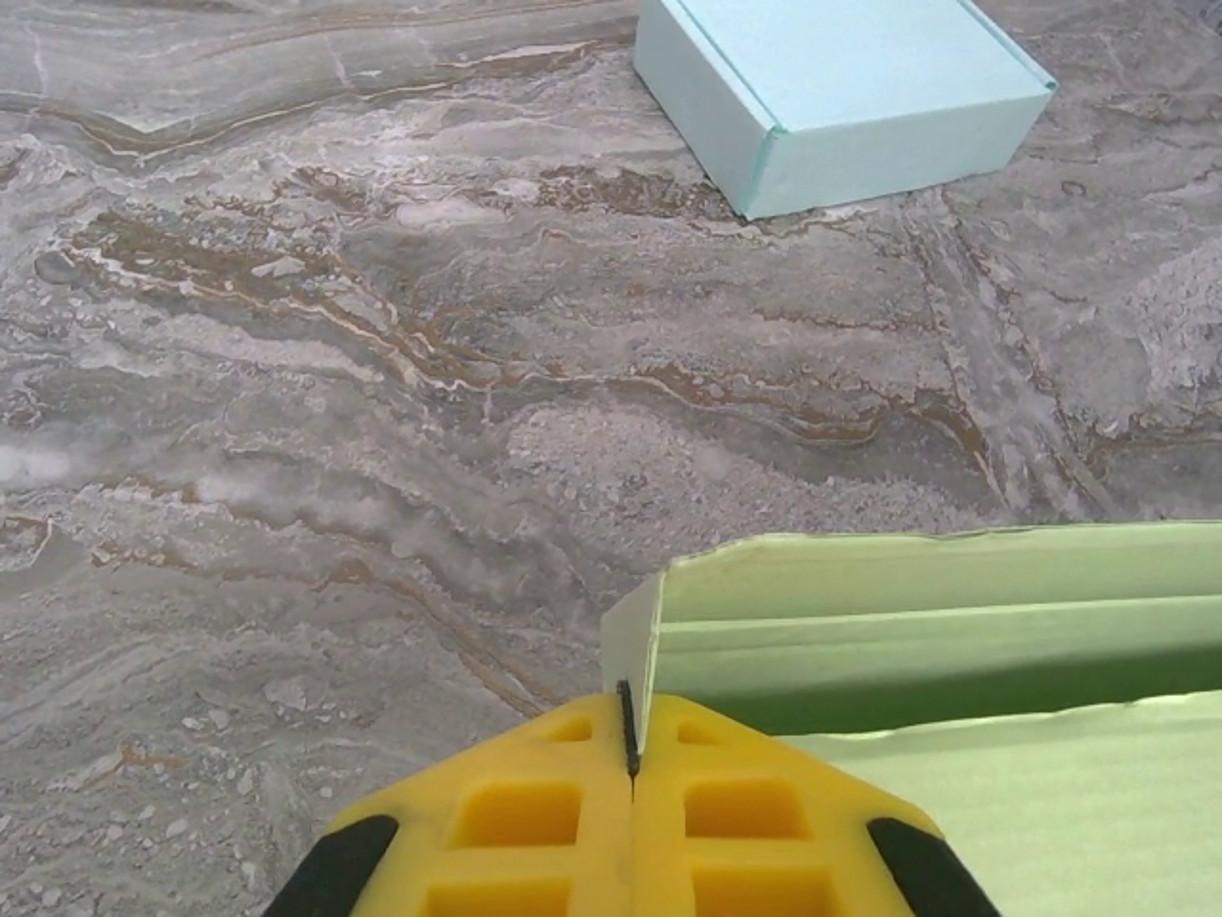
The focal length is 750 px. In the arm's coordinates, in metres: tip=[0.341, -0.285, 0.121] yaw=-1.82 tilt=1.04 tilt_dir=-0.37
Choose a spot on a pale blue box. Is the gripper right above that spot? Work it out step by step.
Pale blue box: at (808, 104)
Spot straight below the gripper: (550, 841)
Gap right in the picture ≈ 0.079 m
Gap up in the picture ≈ 0.244 m
Picture right, in the arm's axes = (cos(yaw), sin(yaw)) = (cos(-1.82), sin(-1.82)) = (-0.247, -0.969)
Picture up, in the arm's axes = (-sin(yaw), cos(yaw)) = (0.969, -0.247)
Move = gap right * picture right + gap up * picture up = 0.079 * (-0.247, -0.969) + 0.244 * (0.969, -0.247) = (0.217, -0.137) m
Target = tip + move = (0.341, -0.285) + (0.217, -0.137) = (0.558, -0.422) m
Distance to move = sqrt(0.217^2 + (-0.137)^2) = 0.257 m
Lined up (within 0.02 m)? 0.257 >= 0.02, so no
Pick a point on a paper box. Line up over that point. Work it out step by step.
Paper box: at (1051, 740)
Spot straight below the gripper: (550, 841)
Gap right in the picture ≈ 0.078 m
Gap up in the picture ≈ 0.009 m
Picture right, in the arm's axes = (cos(yaw), sin(yaw)) = (cos(-1.82), sin(-1.82)) = (-0.247, -0.969)
Picture up, in the arm's axes = (-sin(yaw), cos(yaw)) = (0.969, -0.247)
Move = gap right * picture right + gap up * picture up = 0.078 * (-0.247, -0.969) + 0.009 * (0.969, -0.247) = (-0.011, -0.078) m
Target = tip + move = (0.341, -0.285) + (-0.011, -0.078) = (0.330, -0.363) m
Distance to move = sqrt((-0.011)^2 + (-0.078)^2) = 0.079 m
Lined up before the move (within 0.02 m)? 0.079 >= 0.02, so no
